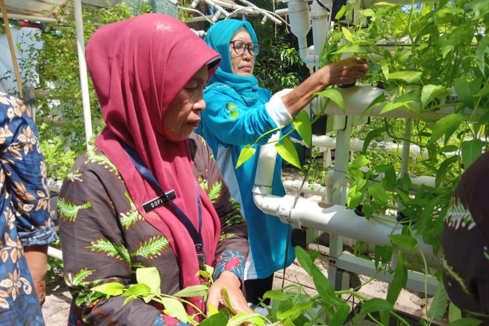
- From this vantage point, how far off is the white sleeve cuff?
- It's about 6.1 ft away.
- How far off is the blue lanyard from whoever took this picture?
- The camera is 5.1 ft from the blue lanyard.
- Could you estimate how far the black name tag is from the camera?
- It's 5.0 ft away.
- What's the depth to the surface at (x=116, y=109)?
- It's 4.9 ft away.
